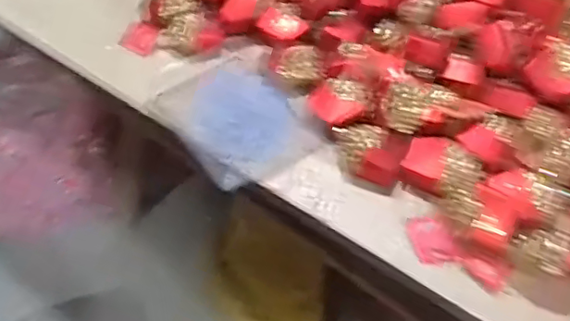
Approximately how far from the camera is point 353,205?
774mm

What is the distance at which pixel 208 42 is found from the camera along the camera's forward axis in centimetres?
92.2

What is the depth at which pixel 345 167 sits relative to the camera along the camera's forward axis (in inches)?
31.31

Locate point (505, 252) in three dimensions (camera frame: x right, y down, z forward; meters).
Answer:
(0.250, 0.103, 0.688)

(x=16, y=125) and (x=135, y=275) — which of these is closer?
(x=16, y=125)

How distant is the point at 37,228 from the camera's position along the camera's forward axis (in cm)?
148.2

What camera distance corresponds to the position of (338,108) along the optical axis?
2.745 feet

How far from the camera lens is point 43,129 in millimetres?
1405

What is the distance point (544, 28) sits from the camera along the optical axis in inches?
35.47

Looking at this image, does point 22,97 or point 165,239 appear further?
point 165,239

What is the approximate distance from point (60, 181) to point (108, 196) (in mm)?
130

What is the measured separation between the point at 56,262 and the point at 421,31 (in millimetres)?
1145

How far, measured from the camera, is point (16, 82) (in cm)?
138.5

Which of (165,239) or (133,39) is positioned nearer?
(133,39)

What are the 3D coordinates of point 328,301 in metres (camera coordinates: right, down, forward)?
(0.089, 0.297, 1.257)

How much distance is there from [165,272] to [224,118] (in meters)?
0.820

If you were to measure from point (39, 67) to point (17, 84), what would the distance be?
0.246ft

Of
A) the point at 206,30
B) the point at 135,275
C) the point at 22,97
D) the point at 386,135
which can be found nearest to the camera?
the point at 386,135

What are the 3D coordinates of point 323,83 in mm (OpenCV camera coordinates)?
(55, -116, 860)

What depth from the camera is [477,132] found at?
0.796 m

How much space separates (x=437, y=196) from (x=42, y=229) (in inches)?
43.75

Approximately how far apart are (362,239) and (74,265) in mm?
1031

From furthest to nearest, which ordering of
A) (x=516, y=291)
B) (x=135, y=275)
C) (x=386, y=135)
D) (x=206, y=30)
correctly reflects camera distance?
(x=135, y=275)
(x=206, y=30)
(x=386, y=135)
(x=516, y=291)
